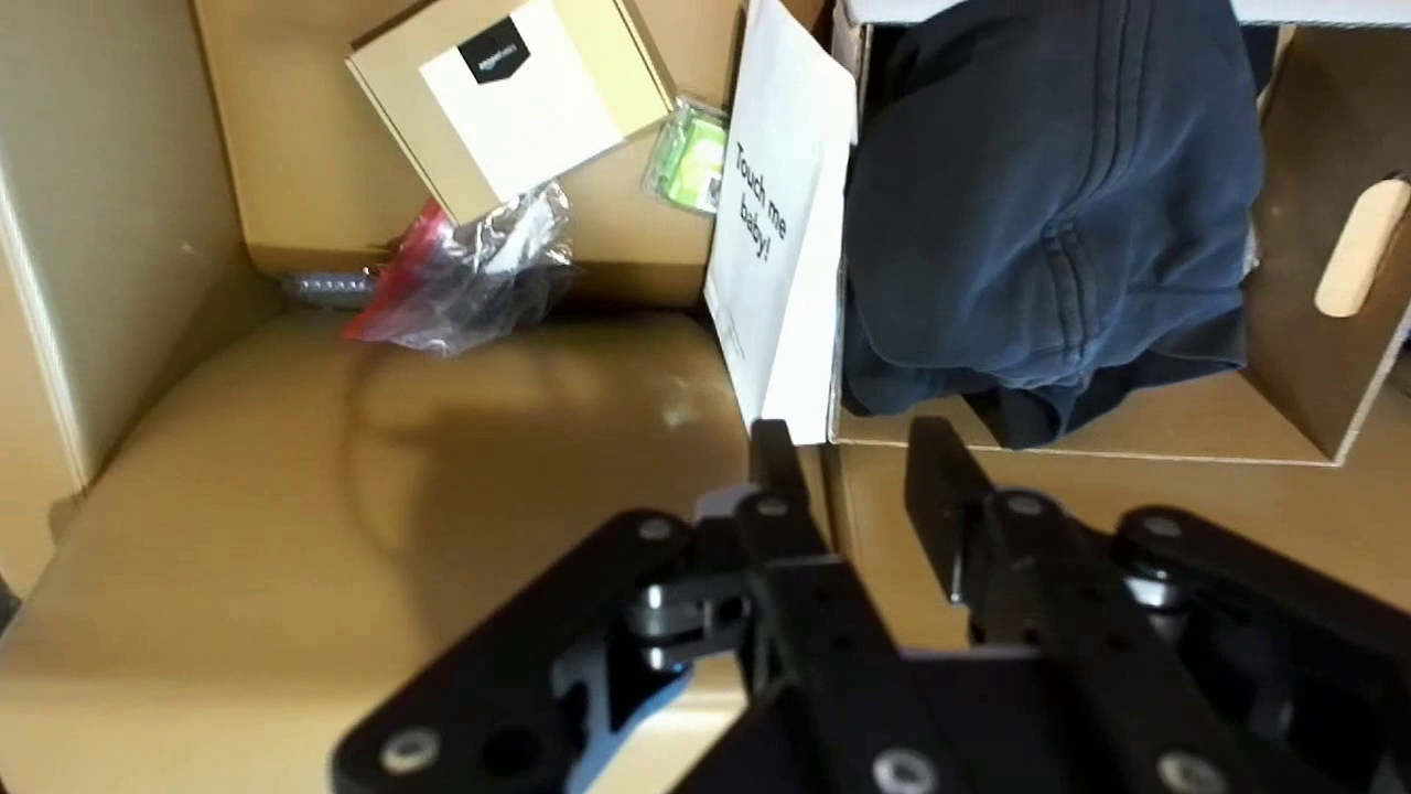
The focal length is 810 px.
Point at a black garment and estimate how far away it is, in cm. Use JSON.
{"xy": [1048, 188], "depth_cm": 45.5}
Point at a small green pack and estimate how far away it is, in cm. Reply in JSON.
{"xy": [693, 160], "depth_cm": 74.9}
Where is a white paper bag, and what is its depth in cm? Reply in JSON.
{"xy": [765, 208], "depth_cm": 63.5}
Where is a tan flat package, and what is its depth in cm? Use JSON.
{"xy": [517, 98], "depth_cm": 69.9}
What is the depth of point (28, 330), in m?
0.580
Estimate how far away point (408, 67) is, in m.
0.691
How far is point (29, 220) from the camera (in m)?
0.563
